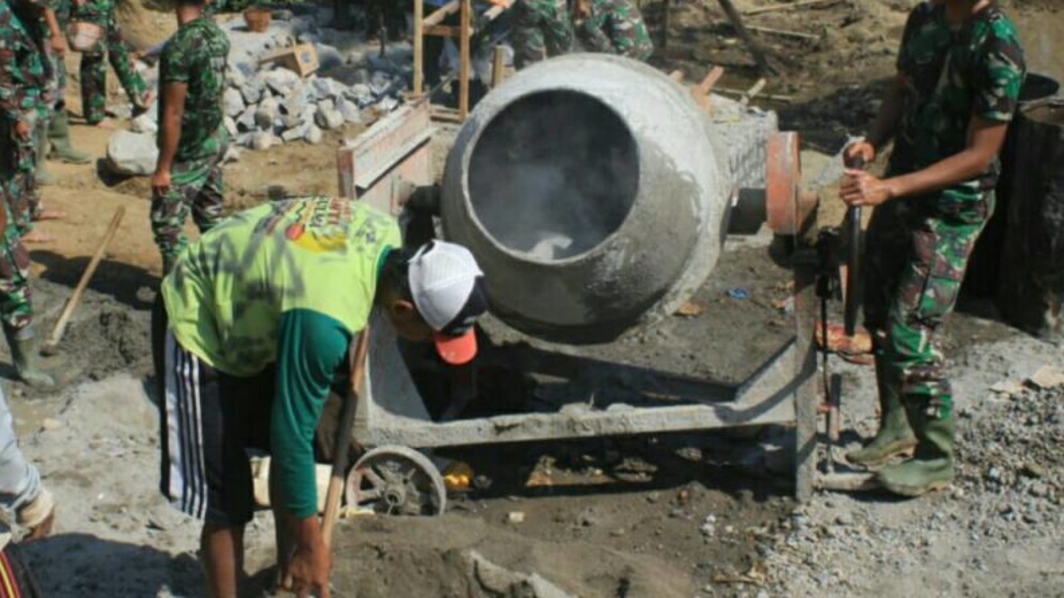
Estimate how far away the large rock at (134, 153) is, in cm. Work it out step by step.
Edges: (104, 153), (157, 153)
True size ≈ 34.6 cm
Apparent size = 157 - 104 = 53 px
Focal length ≈ 1390 px
Distance from the camera = focal length * true size / apparent size = 1390 * 34.6 / 53 = 907.4 cm
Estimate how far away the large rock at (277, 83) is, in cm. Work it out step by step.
Edges: (259, 74), (299, 88)
True size ≈ 31.4 cm
Apparent size = sqrt((299 - 259)^2 + (88 - 74)^2) = 42 px
Distance from the camera = focal length * true size / apparent size = 1390 * 31.4 / 42 = 1039.2 cm
